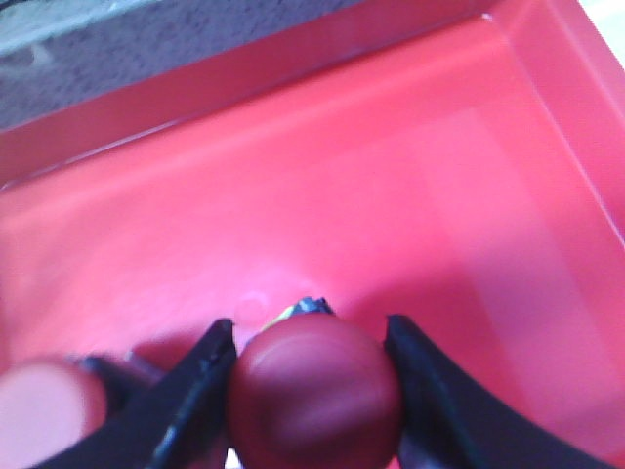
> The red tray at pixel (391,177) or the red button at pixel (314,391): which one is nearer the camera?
The red button
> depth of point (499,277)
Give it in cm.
22.0 centimetres
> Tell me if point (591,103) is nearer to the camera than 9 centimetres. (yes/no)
No
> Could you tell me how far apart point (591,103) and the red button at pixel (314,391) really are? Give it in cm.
19.6 centimetres
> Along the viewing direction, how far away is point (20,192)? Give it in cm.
25.1 centimetres
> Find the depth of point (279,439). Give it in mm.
87 millimetres
